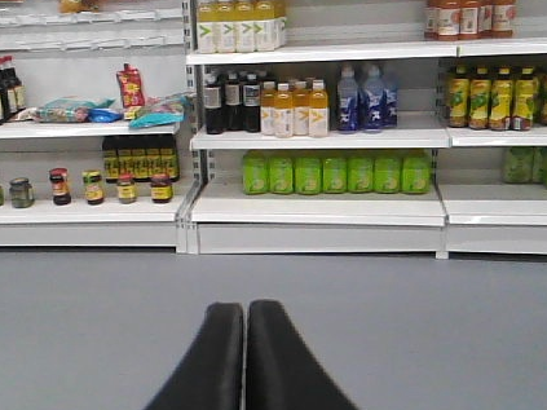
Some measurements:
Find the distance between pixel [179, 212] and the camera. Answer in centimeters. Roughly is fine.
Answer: approximately 228 centimeters
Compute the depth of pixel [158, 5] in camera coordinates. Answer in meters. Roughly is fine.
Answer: approximately 2.37 meters
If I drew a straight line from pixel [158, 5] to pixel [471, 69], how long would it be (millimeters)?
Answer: approximately 1145 millimeters
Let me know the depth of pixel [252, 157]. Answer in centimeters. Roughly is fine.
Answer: approximately 236 centimeters
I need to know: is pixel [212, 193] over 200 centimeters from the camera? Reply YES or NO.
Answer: YES
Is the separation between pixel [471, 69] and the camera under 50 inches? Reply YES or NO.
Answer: NO
